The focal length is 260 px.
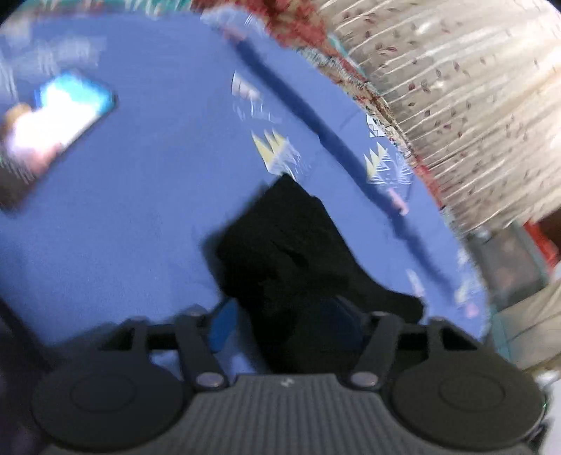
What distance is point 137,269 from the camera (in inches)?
5.67

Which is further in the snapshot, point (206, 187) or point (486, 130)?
point (486, 130)

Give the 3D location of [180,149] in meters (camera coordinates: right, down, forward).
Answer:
(-0.099, -0.084, 0.216)

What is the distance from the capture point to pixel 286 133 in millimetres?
416

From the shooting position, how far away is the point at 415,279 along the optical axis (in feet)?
1.88

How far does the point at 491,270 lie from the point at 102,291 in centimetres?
146.9

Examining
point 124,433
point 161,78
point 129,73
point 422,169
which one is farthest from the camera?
point 422,169

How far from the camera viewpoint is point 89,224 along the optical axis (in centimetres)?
13.0

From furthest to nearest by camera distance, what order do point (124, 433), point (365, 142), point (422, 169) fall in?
1. point (422, 169)
2. point (365, 142)
3. point (124, 433)

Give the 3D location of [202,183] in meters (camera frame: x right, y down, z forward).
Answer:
(-0.075, -0.051, 0.219)

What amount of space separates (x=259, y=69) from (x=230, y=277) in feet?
1.60

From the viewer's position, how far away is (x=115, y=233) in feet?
0.47

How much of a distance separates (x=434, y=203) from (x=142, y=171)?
759 millimetres

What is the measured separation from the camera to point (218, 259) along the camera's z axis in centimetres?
19.5

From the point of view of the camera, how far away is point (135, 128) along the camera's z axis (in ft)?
0.61

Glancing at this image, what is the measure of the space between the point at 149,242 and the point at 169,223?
24 millimetres

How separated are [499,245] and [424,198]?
937mm

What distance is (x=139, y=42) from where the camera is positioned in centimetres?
23.7

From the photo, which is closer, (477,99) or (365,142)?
(365,142)

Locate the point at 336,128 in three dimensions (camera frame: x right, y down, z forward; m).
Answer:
(0.107, -0.246, 0.526)

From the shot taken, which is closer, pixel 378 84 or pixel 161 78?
pixel 161 78

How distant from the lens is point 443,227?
0.71m
